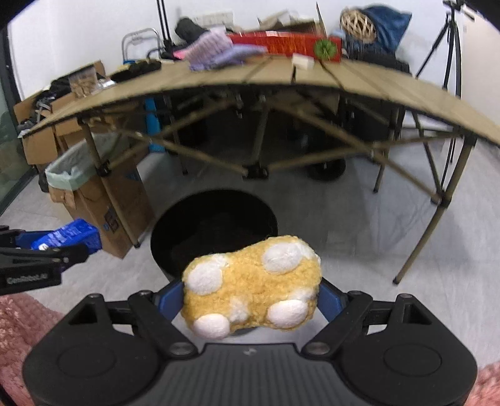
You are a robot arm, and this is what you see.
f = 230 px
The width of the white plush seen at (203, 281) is 2 cm.
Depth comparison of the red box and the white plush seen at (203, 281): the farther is the red box.
